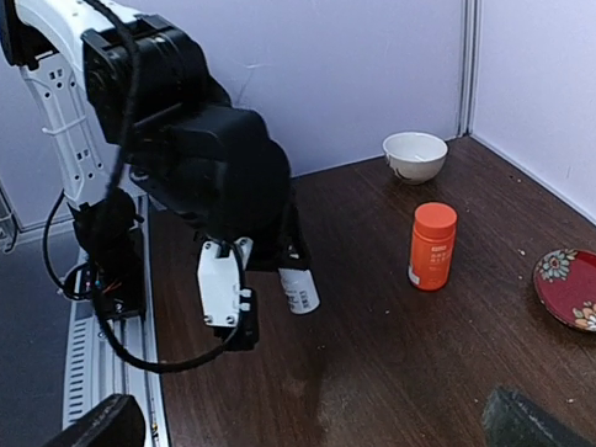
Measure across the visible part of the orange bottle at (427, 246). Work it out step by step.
True span ≈ 5.3 cm
Edges: (411, 244), (453, 249)
Apparent span = √((453 − 411)² + (249 − 244)²) = 42 px
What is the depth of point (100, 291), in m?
0.541
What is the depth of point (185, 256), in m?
0.622
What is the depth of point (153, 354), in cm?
46.8
